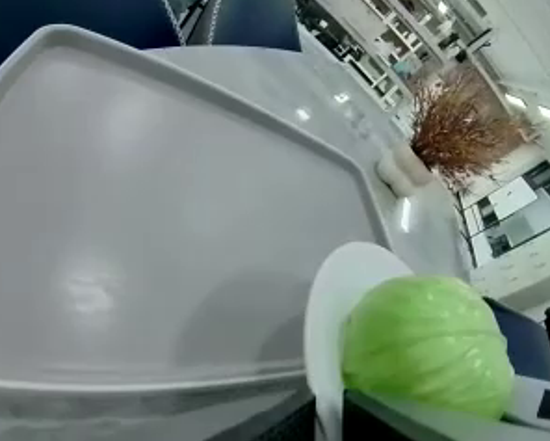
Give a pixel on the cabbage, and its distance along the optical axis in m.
column 426, row 339, 0.10 metres
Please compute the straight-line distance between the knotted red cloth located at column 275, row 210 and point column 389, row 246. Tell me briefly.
I don't see any knotted red cloth in this image.
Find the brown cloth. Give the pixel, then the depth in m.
No brown cloth in view, so I can't say.
